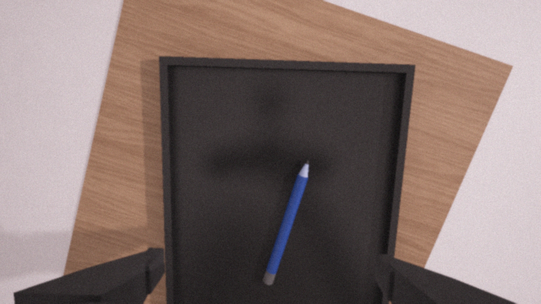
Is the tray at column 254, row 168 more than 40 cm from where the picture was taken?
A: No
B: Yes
A: No
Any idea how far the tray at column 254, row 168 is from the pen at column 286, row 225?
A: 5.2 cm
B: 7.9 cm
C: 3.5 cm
A: 5.2 cm
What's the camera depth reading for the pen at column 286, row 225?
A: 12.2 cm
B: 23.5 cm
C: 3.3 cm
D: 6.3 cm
B: 23.5 cm
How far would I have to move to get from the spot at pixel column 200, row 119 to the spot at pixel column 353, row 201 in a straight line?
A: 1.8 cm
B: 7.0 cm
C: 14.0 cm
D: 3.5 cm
C: 14.0 cm
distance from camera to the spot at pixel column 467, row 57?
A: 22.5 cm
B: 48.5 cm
A: 22.5 cm
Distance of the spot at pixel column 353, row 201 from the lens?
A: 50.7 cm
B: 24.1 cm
B: 24.1 cm
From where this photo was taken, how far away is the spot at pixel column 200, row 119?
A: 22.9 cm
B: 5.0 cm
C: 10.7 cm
A: 22.9 cm
